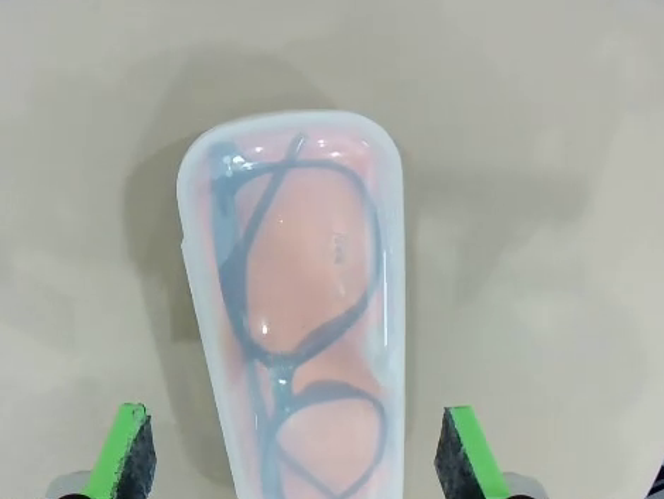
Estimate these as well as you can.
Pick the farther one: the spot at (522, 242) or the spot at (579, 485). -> The spot at (579, 485).
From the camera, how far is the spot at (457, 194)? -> 16.9cm.
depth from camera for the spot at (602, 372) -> 21.5cm.
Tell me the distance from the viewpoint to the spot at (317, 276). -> 16.9cm.
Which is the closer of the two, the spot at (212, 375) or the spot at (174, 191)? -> The spot at (174, 191).
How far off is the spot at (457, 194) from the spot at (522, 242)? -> 3.4cm.
